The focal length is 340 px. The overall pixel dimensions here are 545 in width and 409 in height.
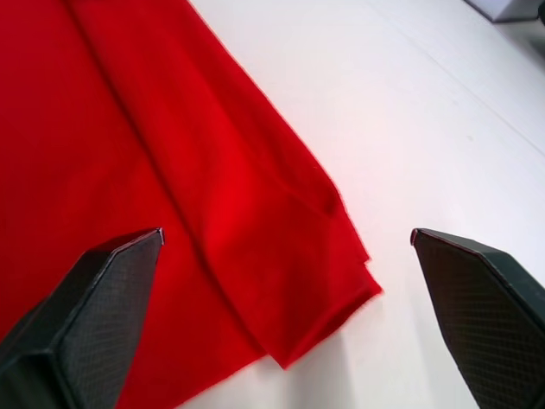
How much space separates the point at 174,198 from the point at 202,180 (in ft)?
0.05

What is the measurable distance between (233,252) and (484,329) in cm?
8.1

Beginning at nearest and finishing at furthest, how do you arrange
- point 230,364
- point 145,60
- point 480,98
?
point 230,364, point 145,60, point 480,98

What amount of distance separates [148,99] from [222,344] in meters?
0.11

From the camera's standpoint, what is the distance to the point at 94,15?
17.4cm

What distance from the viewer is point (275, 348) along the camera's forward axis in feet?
0.36

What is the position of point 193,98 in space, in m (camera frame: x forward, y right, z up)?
(0.163, -0.038, 0.052)

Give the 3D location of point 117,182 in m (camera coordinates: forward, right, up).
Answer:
(0.130, -0.060, 0.008)

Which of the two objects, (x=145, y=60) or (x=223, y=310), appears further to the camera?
(x=145, y=60)

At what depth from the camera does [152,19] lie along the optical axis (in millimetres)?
186

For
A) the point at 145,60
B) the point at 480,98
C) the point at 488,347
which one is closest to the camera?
the point at 488,347

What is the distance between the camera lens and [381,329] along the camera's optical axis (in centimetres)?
12.4

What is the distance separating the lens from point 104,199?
0.410ft

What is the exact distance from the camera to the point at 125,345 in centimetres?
7.4

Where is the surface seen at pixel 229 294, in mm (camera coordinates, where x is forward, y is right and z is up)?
(115, -15, -31)

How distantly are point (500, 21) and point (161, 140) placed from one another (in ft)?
1.58

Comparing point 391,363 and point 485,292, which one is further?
point 391,363

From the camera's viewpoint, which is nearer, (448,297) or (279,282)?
(448,297)

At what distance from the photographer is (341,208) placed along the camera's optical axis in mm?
145

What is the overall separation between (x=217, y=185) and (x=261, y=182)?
0.77 inches

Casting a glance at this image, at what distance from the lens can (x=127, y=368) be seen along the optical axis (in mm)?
76

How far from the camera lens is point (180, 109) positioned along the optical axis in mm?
157

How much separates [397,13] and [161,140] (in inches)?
11.78
